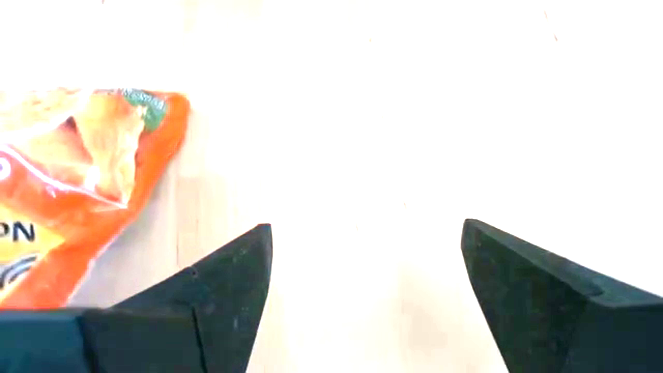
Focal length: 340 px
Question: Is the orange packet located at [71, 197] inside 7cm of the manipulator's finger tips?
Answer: No.

